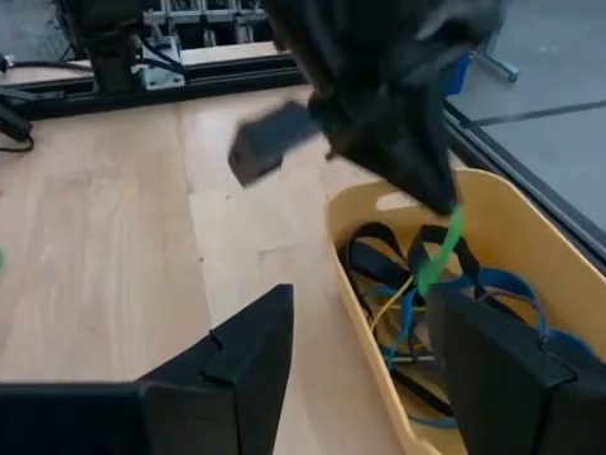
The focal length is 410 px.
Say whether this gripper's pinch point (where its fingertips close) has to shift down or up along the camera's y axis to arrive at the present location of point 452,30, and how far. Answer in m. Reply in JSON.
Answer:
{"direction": "up", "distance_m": 0.125}

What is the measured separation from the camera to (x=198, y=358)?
0.218 feet

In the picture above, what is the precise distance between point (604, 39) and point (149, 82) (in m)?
3.881

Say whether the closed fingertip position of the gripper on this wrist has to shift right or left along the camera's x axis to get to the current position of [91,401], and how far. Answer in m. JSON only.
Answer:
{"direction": "left", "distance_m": 0.033}

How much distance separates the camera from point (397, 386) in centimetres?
26.0

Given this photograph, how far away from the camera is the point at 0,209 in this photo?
0.400 meters

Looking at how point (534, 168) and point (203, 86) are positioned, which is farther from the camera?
point (534, 168)

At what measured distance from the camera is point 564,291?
0.831ft

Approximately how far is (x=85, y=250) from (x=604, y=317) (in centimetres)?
38.7

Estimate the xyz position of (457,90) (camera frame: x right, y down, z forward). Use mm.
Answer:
(931, -824, 2426)

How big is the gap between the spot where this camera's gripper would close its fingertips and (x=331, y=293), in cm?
21.6

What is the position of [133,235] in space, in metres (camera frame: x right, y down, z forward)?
(-0.152, 0.007, 0.372)

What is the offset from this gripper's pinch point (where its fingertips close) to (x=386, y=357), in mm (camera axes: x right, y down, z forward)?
(39, 63, 150)

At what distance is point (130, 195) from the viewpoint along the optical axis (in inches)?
16.34

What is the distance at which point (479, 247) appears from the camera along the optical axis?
326 mm

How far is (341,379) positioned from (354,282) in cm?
6.5

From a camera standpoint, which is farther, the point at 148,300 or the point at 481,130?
the point at 481,130

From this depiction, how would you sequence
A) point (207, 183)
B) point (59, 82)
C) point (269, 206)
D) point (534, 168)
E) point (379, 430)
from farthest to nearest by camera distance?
point (534, 168), point (59, 82), point (207, 183), point (269, 206), point (379, 430)

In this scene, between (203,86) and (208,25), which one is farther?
(208,25)

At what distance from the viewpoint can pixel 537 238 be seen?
0.272m

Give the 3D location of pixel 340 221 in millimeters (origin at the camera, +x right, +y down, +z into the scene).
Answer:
(27, -4, 295)

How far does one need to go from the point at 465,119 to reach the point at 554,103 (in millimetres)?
631

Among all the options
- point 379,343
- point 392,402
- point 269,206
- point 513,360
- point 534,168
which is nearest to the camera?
point 513,360

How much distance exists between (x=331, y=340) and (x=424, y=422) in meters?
0.081

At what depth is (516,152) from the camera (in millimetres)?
1994

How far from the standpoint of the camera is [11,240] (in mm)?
369

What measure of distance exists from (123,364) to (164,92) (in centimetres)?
39.0
